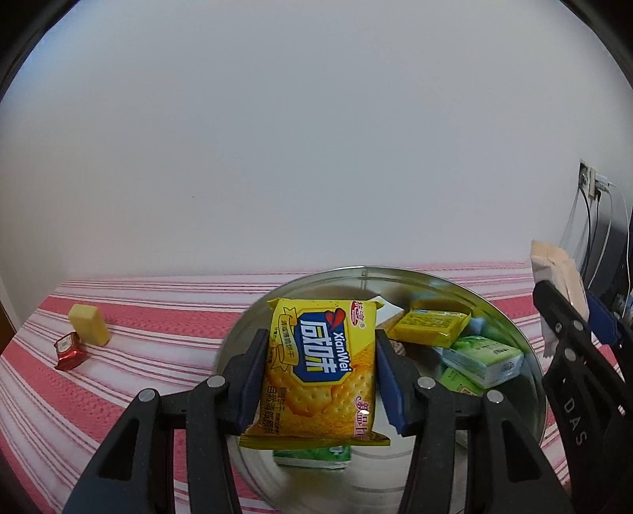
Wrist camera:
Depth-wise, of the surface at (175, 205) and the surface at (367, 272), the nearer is the surface at (367, 272).
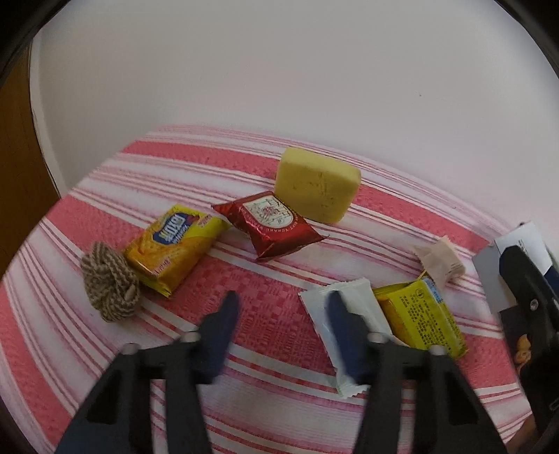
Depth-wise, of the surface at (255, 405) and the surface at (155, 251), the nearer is the surface at (255, 405).
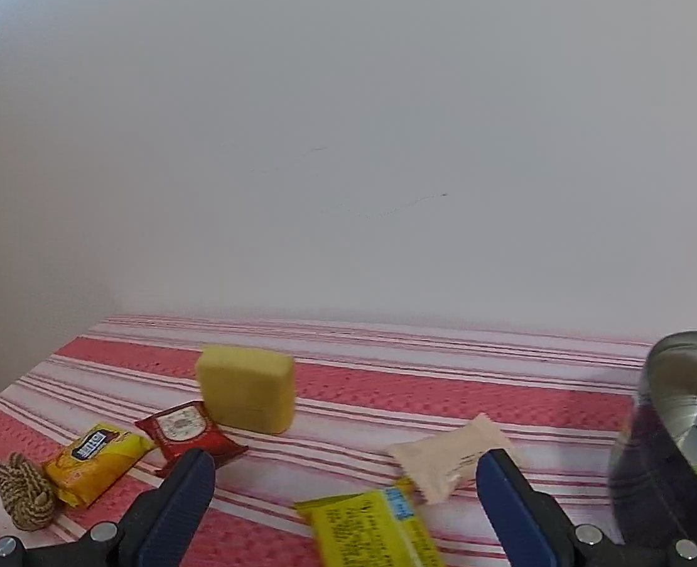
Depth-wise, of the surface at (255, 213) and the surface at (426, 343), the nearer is the surface at (426, 343).
